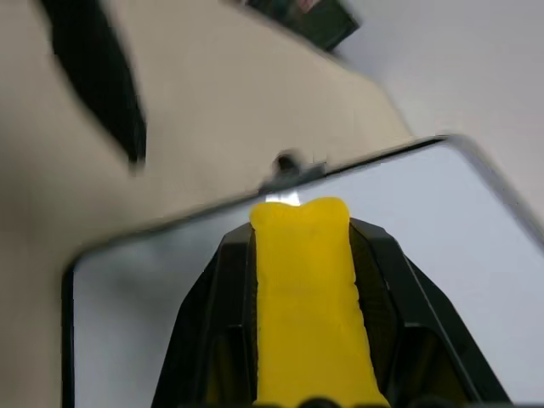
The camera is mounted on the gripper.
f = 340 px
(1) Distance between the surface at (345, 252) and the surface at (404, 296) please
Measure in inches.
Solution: 1.0
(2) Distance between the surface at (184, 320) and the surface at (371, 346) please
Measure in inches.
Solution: 1.6
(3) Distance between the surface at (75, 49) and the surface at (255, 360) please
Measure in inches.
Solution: 4.4
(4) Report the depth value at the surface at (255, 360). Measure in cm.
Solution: 6.6
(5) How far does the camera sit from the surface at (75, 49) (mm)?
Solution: 109
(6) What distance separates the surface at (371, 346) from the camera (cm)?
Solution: 7.4
